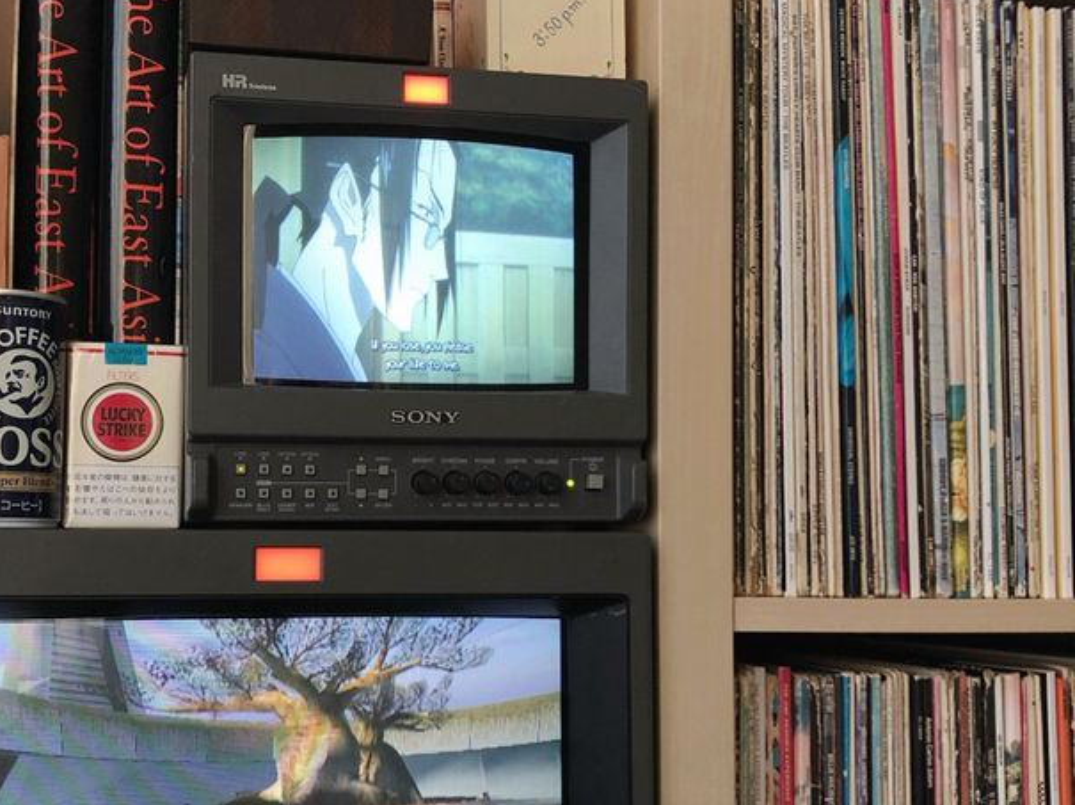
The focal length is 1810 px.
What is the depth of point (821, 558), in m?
0.870
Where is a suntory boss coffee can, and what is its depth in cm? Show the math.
Location: (2, 409)
Edges: (0, 525), (2, 290)
Apparent size = √((2 - 0)² + (525 - 290)²) = 235 px
Physical size ≈ 10.4 cm
Distance = focal length · physical size / apparent size = 1810 · 10.4 / 235 = 80.1 cm
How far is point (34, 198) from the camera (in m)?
0.859
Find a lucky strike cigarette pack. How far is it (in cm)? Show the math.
Location: (123, 436)
Edges: (119, 526), (127, 343)
Apparent size = √((127 - 119)² + (526 - 343)²) = 183 px
Physical size ≈ 8.3 cm
Distance = focal length · physical size / apparent size = 1810 · 8.3 / 183 = 82.1 cm
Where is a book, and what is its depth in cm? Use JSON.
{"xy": [57, 75], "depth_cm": 85.8}
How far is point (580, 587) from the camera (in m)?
0.839
